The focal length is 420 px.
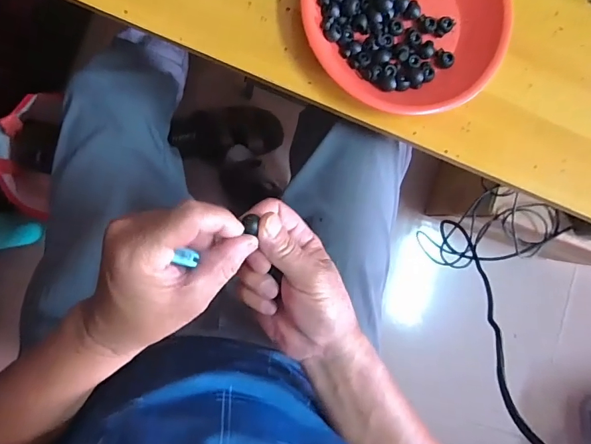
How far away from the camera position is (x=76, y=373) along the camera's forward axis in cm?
28.4

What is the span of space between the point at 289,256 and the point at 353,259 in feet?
0.499

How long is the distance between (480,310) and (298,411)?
0.757 m

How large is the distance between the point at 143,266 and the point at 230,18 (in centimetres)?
25.5

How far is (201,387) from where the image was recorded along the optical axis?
1.081ft

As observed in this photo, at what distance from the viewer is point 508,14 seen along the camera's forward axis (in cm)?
38.6

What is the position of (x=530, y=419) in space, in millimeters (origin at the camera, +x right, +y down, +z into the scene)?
(522, 438, 1009)

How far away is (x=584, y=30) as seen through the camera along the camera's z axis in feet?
1.413

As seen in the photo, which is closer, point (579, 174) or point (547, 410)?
point (579, 174)

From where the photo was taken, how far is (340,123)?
0.439 m

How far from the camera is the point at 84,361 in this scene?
28.2cm

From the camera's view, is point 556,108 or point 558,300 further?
point 558,300

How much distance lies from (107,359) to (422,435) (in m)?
0.246

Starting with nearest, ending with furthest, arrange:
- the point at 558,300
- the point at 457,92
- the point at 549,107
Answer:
1. the point at 457,92
2. the point at 549,107
3. the point at 558,300

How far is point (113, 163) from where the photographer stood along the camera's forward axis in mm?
473

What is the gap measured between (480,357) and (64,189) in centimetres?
92.1

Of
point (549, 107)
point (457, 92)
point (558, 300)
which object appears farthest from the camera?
point (558, 300)

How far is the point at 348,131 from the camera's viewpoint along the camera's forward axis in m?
0.437

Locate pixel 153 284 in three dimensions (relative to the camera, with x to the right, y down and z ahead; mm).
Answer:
(-88, 38, 255)

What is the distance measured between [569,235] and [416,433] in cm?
54.9

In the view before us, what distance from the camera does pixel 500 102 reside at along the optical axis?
1.357 feet

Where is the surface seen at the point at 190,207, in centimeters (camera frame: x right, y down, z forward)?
(-6.4, -1.0, 25.0)

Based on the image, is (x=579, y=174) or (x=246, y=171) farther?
(x=246, y=171)
